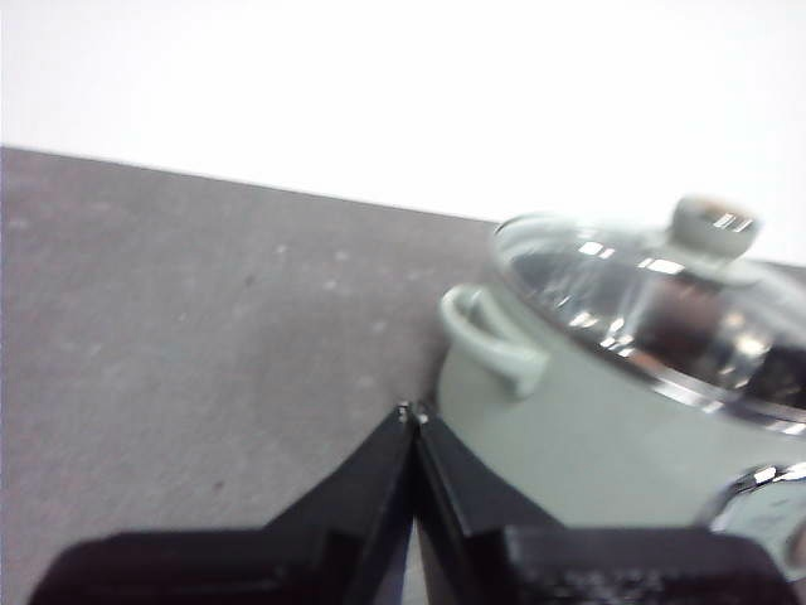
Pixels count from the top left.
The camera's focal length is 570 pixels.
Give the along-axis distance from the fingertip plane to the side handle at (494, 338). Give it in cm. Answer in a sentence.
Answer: Only counting the approach direction, the side handle at (494, 338) is forward of the fingertip plane by 16.6 centimetres.
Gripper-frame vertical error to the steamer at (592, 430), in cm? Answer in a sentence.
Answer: Seen from the wrist camera, the steamer at (592, 430) sits off the gripper axis vertically, at 7.9 centimetres down.
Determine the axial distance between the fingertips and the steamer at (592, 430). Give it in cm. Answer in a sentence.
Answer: Projected onto the approach axis, the distance from the fingertips to the steamer at (592, 430) comes to 11.8 centimetres.
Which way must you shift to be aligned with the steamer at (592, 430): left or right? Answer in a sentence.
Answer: Horizontally, the steamer at (592, 430) is offset from the gripper to the right.
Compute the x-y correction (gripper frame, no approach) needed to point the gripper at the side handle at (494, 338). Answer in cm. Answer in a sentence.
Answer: To line the gripper up with the side handle at (494, 338) in its own frame, it should move 4.4 centimetres to the right and 5.3 centimetres down.
